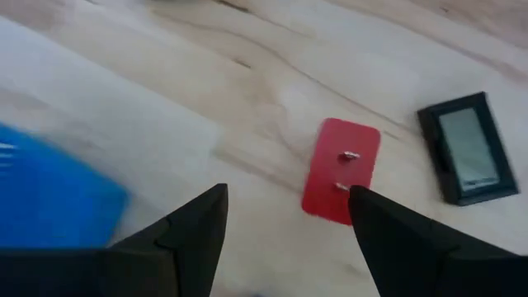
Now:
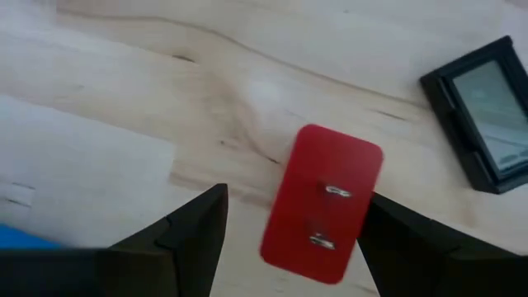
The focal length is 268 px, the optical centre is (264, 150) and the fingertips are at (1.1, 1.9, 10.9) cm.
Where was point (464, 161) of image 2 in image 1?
[440, 179]
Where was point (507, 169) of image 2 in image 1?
[471, 190]
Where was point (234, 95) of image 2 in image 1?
[274, 97]
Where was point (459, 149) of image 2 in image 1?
[438, 170]
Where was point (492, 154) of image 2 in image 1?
[460, 177]
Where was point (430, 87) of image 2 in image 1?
[424, 118]
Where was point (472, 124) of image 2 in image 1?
[450, 153]
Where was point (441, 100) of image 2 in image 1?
[429, 130]
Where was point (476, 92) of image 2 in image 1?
[456, 129]
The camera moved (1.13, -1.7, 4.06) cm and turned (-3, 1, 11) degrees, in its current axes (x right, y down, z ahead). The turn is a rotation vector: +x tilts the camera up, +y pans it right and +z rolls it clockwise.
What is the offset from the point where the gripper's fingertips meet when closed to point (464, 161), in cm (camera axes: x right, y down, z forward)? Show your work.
Same point in image 1: (440, 179)
Lens distortion: small
With the camera's turn undone = (440, 179) rotated by (3, -1, -11) degrees = (434, 132)
Parallax in x = 434 − 464 = -30 px
Pixels from centre = 434 − 264 = 170 px
Depth = (focal length × move right − pixels from centre × move ahead) ÷ parallax = (268 × 1.13 − 170 × 4.06) ÷ (-30) = (302.84 − 690.2) ÷ (-30) = -387.36 ÷ (-30) = 12.9 cm
Right of the camera ≈ 9.8 cm
Down from the camera ≈ 0.5 cm
From the fingertips = (right, down, depth) − fingertips = (9.8, 0.5, 12.9) − (1.1, 1.9, 10.9) = (8.7, -1.4, 2.0) cm
If I closed now, would that point be between the fingertips? no
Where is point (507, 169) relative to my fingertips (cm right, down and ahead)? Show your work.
Same point in image 1: (471, 190)
Lens distortion: small
With the camera's turn undone = (471, 190) rotated by (3, -1, -11) degrees = (466, 136)
Parallax in x = 466 − 507 = -41 px
Pixels from centre = 466 − 264 = 202 px
Depth = (focal length × move right − pixels from centre × move ahead) ÷ parallax = (268 × 1.13 − 202 × 4.06) ÷ (-41) = (302.84 − 820.12) ÷ (-41) = -517.28 ÷ (-41) = 12.6 cm
Right of the camera ≈ 11.6 cm
Down from the camera ≈ 0.9 cm
From the fingertips = (right, down, depth) − fingertips = (11.6, 0.9, 12.6) − (1.1, 1.9, 10.9) = (10.5, -1.0, 1.7) cm
If I closed now, would that point be between the fingertips? no
